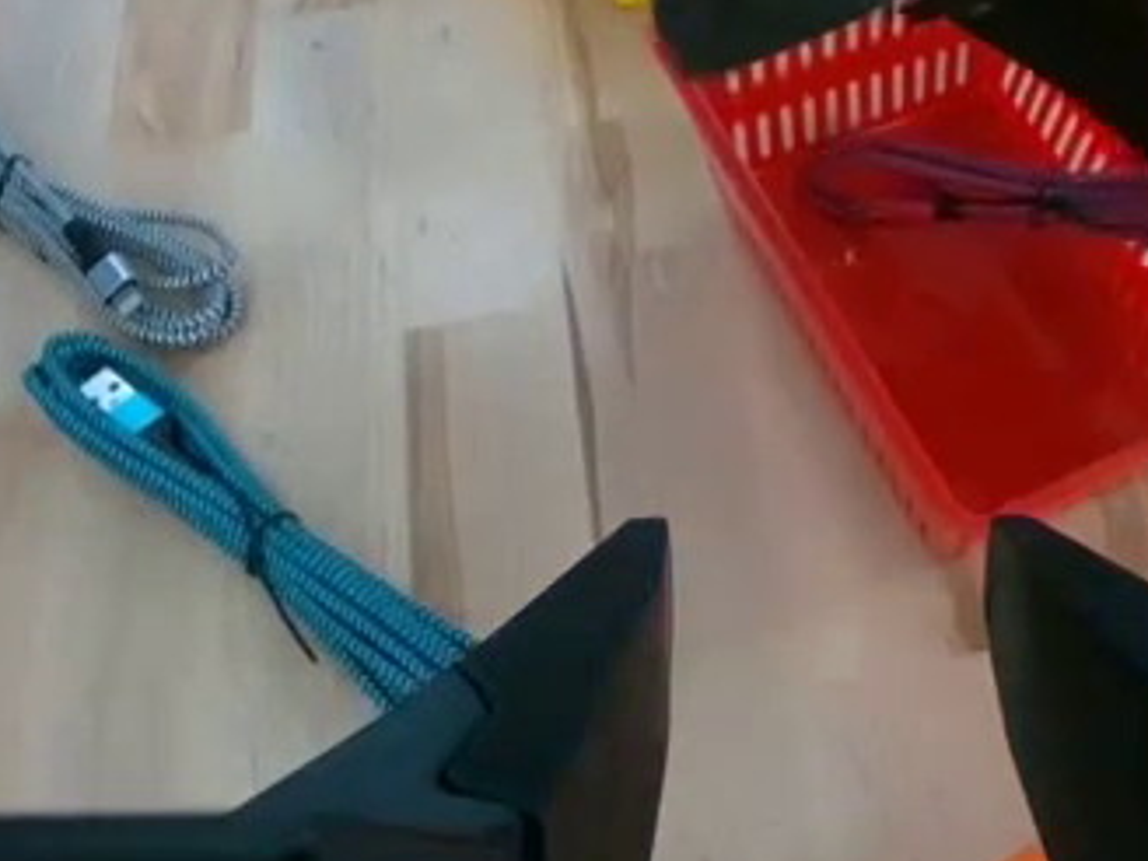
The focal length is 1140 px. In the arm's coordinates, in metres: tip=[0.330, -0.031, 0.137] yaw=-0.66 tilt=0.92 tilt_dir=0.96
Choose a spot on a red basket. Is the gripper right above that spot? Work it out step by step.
Red basket: pixel (1034, 323)
Where the gripper would land: (843, 856)
Offset right in the picture ≈ 0.054 m
Offset up in the picture ≈ 0.129 m
Picture right, in the arm's axes = (cos(yaw), sin(yaw)) = (cos(-0.66), sin(-0.66)) = (0.790, -0.613)
Picture up, in the arm's axes = (-sin(yaw), cos(yaw)) = (0.613, 0.790)
Move = offset right × picture right + offset up × picture up = 0.054 × (0.790, -0.613) + 0.129 × (0.613, 0.790) = (0.122, 0.069) m
Target = tip + move = (0.330, -0.031) + (0.122, 0.069) = (0.452, 0.038) m
Length of the move = √(0.122² + 0.069²) = 0.140 m
Lined up (within 0.02 m)? 0.140 ≥ 0.02, so no
